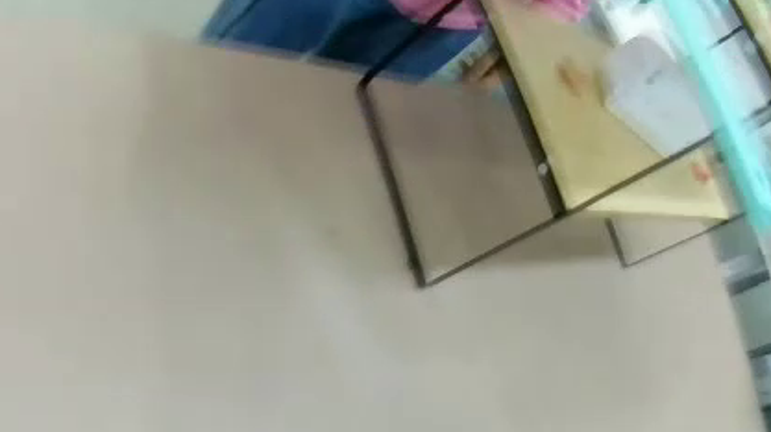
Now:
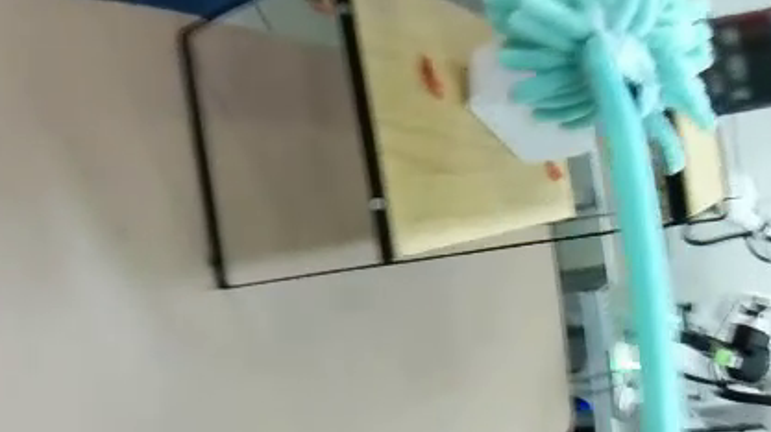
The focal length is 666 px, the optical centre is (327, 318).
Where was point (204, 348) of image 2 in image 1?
[415, 338]
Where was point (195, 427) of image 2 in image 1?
[415, 406]
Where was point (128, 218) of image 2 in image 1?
[334, 224]
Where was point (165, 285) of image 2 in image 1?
[373, 280]
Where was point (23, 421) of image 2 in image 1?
[260, 372]
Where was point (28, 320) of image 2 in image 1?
[259, 292]
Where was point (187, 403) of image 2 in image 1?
[406, 383]
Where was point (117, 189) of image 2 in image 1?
[321, 200]
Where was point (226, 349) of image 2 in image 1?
[436, 343]
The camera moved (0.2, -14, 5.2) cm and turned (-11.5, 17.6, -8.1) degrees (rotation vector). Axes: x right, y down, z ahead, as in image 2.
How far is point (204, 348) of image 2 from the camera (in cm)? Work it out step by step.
Same point in image 1: (415, 338)
Lens distortion: small
Corrected for the turn = (415, 338) rotated by (11.5, -17.6, 8.1) degrees = (214, 200)
Parallax in y = 200 - 348 = -148 px
Pixels from centre = 200 - 318 = -118 px
Depth = (focal length × move down - pixels from centre × move ahead) / parallax = (666 × (-14) - (-118) × 5.2) / (-148) = (-9324 - (-613.6)) / (-148) = -8710.4 / (-148) = 58.9 cm
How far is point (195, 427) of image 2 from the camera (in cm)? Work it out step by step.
Same point in image 1: (415, 406)
Lens distortion: small
Corrected for the turn = (415, 406) rotated by (11.5, -17.6, 8.1) degrees = (205, 268)
Parallax in y = 268 - 427 = -159 px
Pixels from centre = 268 - 318 = -50 px
Depth = (focal length × move down - pixels from centre × move ahead) / parallax = (666 × (-14) - (-50) × 5.2) / (-159) = (-9324 - (-260)) / (-159) = -9064 / (-159) = 57.0 cm
